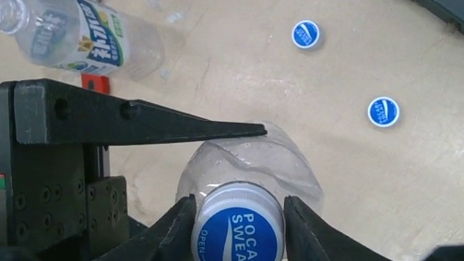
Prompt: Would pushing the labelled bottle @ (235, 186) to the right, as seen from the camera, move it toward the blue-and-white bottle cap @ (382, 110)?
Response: yes

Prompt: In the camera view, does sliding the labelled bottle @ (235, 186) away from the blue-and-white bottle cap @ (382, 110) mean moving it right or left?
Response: left

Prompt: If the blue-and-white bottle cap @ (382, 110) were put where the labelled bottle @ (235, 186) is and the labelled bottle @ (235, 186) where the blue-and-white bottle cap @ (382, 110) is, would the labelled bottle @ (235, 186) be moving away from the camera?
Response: yes

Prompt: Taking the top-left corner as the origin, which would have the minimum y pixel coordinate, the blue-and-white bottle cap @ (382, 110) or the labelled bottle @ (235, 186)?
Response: the blue-and-white bottle cap

